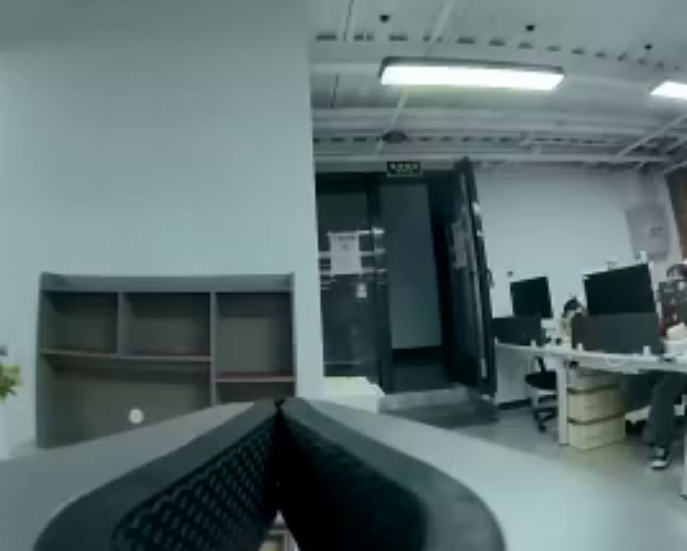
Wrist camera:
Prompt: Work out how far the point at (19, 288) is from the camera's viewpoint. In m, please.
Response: around 1.16 meters

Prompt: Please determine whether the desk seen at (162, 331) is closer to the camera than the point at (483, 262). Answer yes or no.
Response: yes

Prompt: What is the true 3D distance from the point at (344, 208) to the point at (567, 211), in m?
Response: around 2.61 meters

